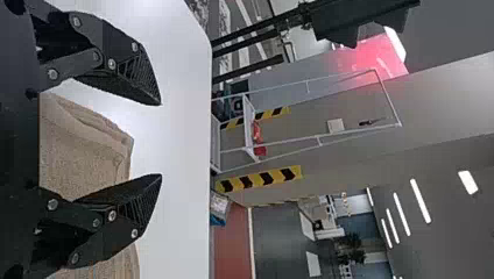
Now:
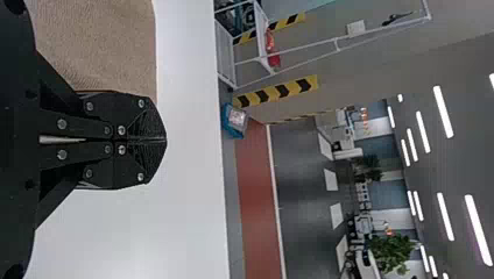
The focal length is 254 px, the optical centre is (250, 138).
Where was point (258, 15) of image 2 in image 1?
[246, 107]
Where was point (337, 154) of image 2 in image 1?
[318, 233]
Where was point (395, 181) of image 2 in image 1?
[379, 264]
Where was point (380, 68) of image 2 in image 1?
[360, 163]
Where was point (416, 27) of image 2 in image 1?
[389, 129]
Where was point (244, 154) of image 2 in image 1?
[223, 241]
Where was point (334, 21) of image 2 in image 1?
[316, 117]
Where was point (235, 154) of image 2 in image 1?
[214, 242]
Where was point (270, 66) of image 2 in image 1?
[256, 155]
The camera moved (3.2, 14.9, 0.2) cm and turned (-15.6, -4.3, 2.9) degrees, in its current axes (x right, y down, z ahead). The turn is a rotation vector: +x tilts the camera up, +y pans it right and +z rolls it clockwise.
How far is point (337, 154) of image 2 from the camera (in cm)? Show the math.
Match in image 1: (318, 233)
Lens distortion: small
Without the rotation = (318, 233) rotated by (15.6, 4.3, -2.9) degrees = (337, 157)
Parallax in y = 157 - 154 = 3 px, too small to triangulate
Estimated depth ≈ 854.2 cm
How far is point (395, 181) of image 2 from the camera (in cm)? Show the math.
Match in image 1: (379, 264)
Lens distortion: small
Without the rotation = (379, 264) rotated by (15.6, 4.3, -2.9) degrees = (396, 183)
Parallax in y = 183 - 181 = 2 px, too small to triangulate
Estimated depth ≈ 1154.0 cm
